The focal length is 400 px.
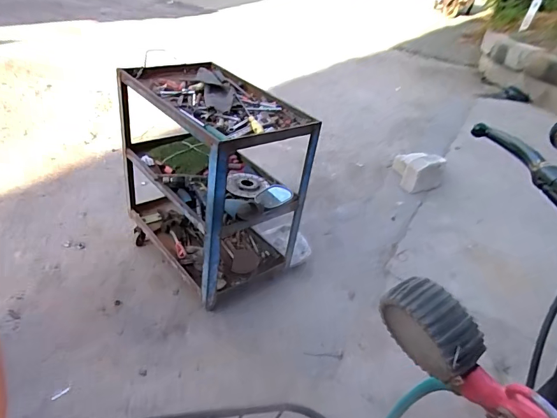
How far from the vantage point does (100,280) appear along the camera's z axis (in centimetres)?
157.7

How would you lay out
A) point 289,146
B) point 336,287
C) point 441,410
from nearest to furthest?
1. point 441,410
2. point 336,287
3. point 289,146

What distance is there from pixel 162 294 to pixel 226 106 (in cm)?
75.7

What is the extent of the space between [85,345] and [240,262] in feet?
1.98

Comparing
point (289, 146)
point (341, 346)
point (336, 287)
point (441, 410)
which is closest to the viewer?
point (441, 410)

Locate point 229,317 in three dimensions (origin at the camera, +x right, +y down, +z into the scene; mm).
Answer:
(-187, 409, 1499)

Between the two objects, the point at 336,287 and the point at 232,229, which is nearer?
the point at 232,229

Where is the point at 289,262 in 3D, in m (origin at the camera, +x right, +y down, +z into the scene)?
(0.044, 0.213, 1.568)

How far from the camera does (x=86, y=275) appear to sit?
1.58 meters

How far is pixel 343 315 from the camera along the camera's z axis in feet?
5.11

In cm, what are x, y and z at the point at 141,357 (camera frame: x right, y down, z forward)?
(-46.4, 50.5, 134.4)

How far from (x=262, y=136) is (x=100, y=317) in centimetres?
90.8

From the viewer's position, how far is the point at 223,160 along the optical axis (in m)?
1.10

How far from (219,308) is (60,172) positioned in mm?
1453

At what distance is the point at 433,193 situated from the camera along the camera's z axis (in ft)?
7.86

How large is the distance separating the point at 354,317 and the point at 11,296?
1278 millimetres

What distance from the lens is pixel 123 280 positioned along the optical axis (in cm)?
158.8

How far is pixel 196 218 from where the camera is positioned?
1.26m

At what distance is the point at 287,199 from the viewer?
1.46 metres

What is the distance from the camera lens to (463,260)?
1.93 metres

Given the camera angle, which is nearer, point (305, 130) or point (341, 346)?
point (305, 130)

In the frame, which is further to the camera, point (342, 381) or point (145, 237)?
point (145, 237)

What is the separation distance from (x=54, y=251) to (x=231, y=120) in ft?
3.38
